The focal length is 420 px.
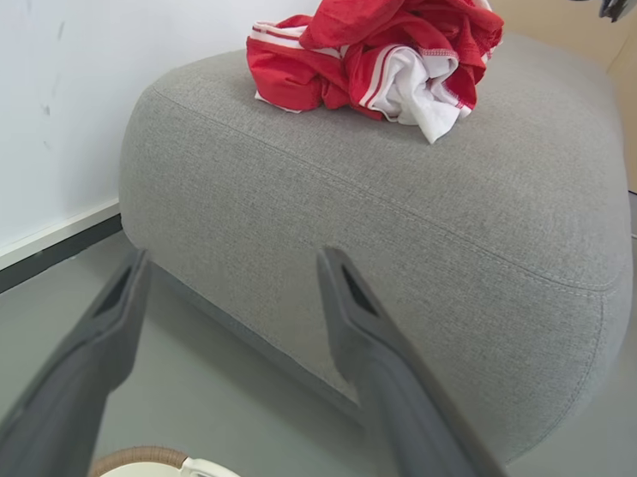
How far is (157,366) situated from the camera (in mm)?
526

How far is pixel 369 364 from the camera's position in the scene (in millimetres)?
88

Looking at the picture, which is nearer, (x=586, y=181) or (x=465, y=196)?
(x=465, y=196)

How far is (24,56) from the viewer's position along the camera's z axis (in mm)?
423

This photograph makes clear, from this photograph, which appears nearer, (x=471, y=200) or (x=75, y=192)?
(x=471, y=200)

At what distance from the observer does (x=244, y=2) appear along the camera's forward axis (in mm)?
733

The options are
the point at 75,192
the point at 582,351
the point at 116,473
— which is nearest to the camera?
the point at 116,473

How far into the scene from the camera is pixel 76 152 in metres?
0.55

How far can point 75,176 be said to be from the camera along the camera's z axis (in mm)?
564

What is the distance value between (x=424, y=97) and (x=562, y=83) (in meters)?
0.43

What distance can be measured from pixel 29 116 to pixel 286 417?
510 millimetres

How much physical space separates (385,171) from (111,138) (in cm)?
43.6

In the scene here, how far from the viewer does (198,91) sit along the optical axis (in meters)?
0.44

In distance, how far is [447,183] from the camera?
0.39 meters

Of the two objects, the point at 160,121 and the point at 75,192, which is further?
the point at 75,192

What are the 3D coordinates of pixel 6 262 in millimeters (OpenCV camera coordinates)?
(-430, 33, 499)

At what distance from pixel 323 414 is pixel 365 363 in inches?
19.98

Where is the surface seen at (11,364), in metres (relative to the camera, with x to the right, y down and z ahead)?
(-0.386, 0.162, 0.452)

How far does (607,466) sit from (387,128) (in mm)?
554

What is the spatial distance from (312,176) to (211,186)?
4.36 inches

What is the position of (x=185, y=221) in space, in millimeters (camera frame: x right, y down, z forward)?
(-150, -20, 457)

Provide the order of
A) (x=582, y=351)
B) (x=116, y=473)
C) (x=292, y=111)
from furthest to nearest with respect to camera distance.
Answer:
(x=292, y=111) → (x=582, y=351) → (x=116, y=473)

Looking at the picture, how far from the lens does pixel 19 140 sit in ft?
1.51
